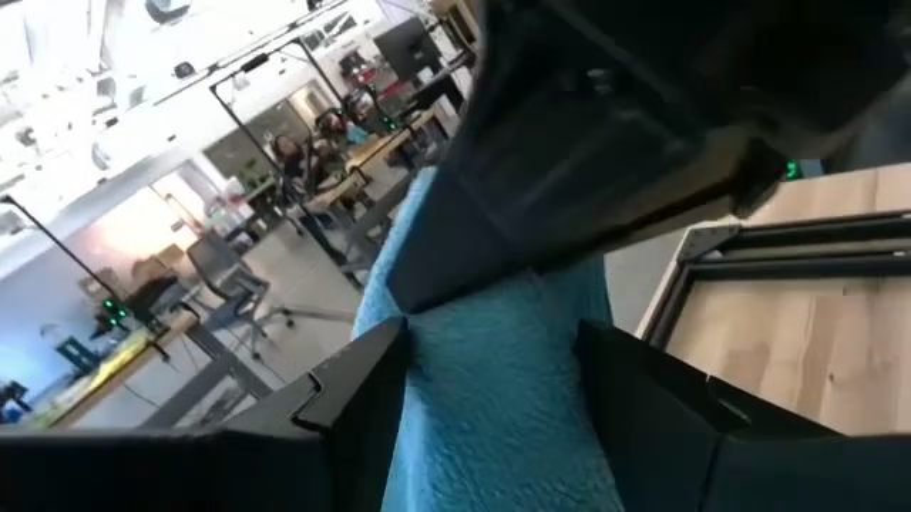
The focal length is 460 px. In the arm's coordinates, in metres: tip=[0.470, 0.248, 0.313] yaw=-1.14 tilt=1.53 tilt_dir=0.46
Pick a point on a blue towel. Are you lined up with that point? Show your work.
Blue towel: pixel (497, 384)
Spot straight below the gripper: (501, 340)
Offset right in the picture ≈ -0.002 m
Offset up in the picture ≈ -0.017 m
Picture right, in the arm's axes = (cos(yaw), sin(yaw)) = (cos(-1.14), sin(-1.14)) = (0.418, -0.909)
Picture up, in the arm's axes = (-sin(yaw), cos(yaw)) = (0.909, 0.418)
Move = offset right * picture right + offset up * picture up = -0.002 * (0.418, -0.909) + (-0.017) * (0.909, 0.418) = (-0.016, -0.005) m
Goal = tip + move = (0.470, 0.248) + (-0.016, -0.005) = (0.454, 0.243) m
Length of the move = sqrt((-0.016)^2 + (-0.005)^2) = 0.017 m
Lined up (within 0.02 m)? 0.017 < 0.02, so yes
